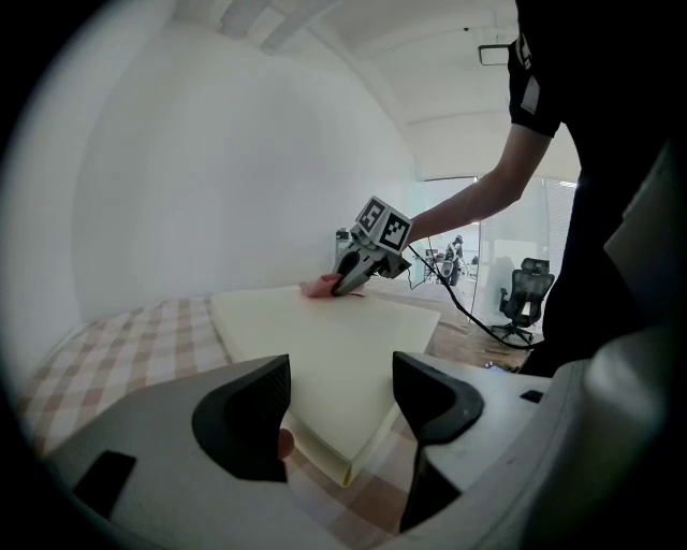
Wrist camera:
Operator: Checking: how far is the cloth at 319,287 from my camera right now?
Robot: 30.1 centimetres.
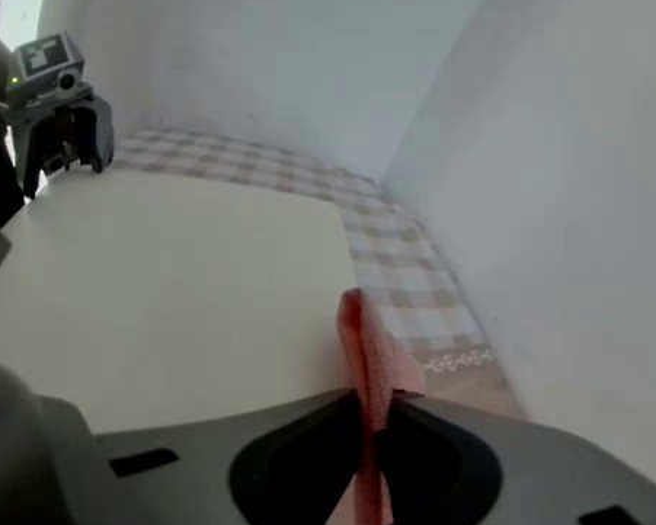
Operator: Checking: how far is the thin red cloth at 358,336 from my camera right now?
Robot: 10.5 centimetres.
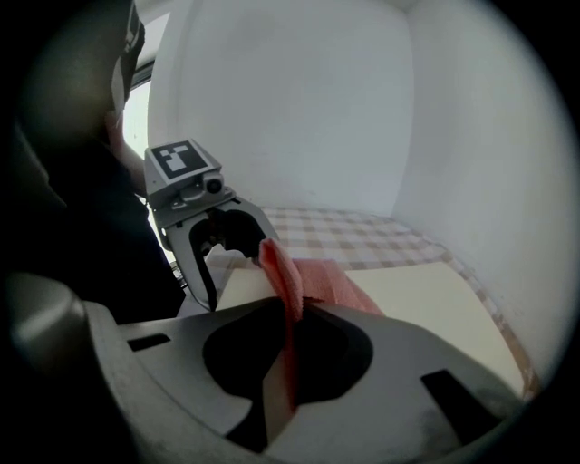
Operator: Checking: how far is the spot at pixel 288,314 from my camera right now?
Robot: 9.4 centimetres.
